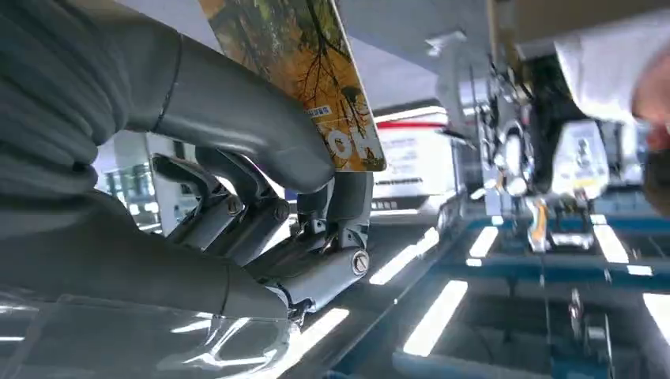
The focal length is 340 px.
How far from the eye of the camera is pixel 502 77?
6.076 feet

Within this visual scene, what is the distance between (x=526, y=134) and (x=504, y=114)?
6.19 inches

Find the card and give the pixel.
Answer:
(303, 71)

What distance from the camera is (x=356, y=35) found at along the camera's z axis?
10.023 feet

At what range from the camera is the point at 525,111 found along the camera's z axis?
5.967 feet

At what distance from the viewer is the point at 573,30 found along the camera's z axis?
19.1 cm

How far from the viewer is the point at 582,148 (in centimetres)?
167.8

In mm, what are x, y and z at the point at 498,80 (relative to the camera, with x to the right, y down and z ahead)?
(890, -615, 1860)

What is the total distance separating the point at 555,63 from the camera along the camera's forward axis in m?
1.70

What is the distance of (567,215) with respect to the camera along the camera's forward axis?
1904 millimetres

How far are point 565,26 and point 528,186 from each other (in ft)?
6.15

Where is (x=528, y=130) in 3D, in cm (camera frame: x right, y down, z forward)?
(103.3, -33.1, 182.2)

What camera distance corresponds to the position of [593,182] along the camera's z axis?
66.65 inches
